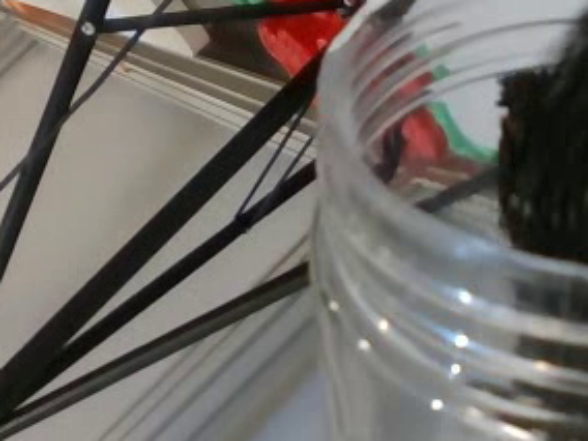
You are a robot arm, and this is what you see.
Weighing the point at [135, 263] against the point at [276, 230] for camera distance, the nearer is the point at [135, 263].
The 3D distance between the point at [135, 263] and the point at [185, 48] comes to 0.48 m.
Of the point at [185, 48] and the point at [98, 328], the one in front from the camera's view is the point at [98, 328].
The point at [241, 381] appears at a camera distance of 1.14 m.
